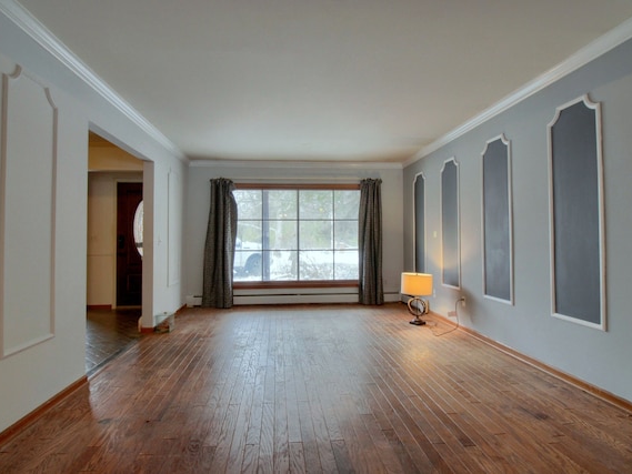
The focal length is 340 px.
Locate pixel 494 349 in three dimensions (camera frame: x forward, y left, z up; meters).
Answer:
(3.68, -1.87, -1.18)

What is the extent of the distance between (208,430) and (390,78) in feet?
9.92

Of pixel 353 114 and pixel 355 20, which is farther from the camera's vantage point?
pixel 353 114

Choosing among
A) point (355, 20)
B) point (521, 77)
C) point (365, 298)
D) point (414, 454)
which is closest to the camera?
point (414, 454)

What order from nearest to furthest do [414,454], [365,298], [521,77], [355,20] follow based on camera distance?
[414,454] < [355,20] < [521,77] < [365,298]

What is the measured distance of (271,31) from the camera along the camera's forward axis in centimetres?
232

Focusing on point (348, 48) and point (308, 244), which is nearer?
point (348, 48)

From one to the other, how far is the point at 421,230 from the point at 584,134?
304 centimetres

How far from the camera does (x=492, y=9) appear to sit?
2.15 meters

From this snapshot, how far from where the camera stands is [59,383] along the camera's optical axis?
2.43 metres

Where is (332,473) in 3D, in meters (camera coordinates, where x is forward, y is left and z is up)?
(1.70, -0.08, -1.17)

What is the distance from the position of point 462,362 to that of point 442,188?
255cm

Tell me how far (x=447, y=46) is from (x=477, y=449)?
263 centimetres

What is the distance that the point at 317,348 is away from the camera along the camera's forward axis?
3.68m

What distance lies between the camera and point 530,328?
3270mm

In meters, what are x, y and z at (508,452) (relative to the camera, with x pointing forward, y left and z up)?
(1.89, -1.03, -1.16)

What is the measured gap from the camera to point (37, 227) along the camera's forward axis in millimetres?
2219

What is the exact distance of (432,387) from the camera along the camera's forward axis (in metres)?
2.72

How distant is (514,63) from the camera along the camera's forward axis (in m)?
2.84

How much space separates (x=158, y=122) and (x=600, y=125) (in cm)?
425

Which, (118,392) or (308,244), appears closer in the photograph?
(118,392)

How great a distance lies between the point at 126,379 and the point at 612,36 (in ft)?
14.6

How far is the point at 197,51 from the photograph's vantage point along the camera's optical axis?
2527 millimetres
